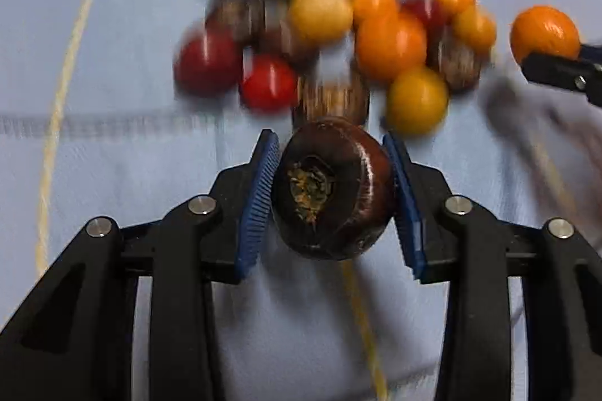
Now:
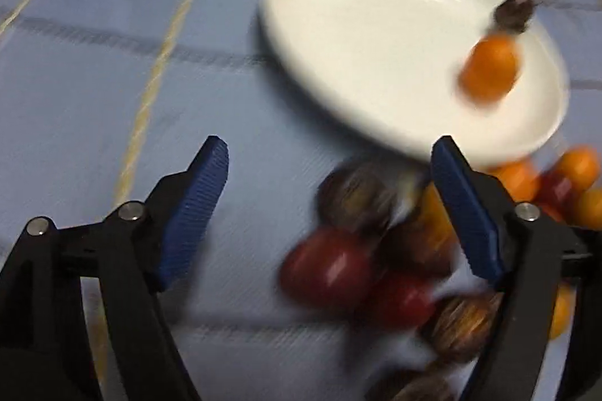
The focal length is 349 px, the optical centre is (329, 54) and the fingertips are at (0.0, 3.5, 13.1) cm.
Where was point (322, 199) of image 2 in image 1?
[208, 17]
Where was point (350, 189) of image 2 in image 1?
[228, 6]
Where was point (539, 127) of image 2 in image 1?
out of view
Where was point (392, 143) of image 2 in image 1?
out of view
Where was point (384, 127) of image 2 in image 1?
out of view
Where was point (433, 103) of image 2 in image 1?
out of view
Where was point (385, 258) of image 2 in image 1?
[257, 51]
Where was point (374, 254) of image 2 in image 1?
[251, 51]
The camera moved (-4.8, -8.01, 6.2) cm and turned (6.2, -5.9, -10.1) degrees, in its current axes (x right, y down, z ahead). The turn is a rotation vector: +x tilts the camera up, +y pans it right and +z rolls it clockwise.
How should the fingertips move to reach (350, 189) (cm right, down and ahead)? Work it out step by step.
In image 1: (228, 6)
Lens distortion: small
With the camera's turn undone = (228, 6) rotated by (-6.2, 5.9, 10.1) degrees = (273, 31)
Parallax in y = 31 − 189 = -158 px
Pixels from centre = 31 − 54 = -23 px
Depth = (focal length × move down − pixels from centre × move ahead) ÷ parallax = (349 × (-8.01) − (-23) × 6.2) ÷ (-158) = (-2795.49 − (-142.6)) ÷ (-158) = -2652.89 ÷ (-158) = 16.8 cm
Right of the camera ≈ 1.1 cm
Down from the camera ≈ 6.9 cm
Offset = (right, down, depth) − fingertips = (1.1, 6.9, 16.8) − (0.0, 3.5, 13.1) = (1.1, 3.4, 3.7) cm
Would the fingertips close on that exact spot? no
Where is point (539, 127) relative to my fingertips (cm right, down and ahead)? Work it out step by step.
In image 1: out of view, so can't triangulate
Depth ≈ 21.1 cm
Right of the camera ≈ 14.9 cm
Down from the camera ≈ 5.2 cm
Offset = (right, down, depth) − fingertips = (14.9, 5.2, 21.1) − (0.0, 3.5, 13.1) = (14.9, 1.7, 8.0) cm
Would the fingertips close on that exact spot? no
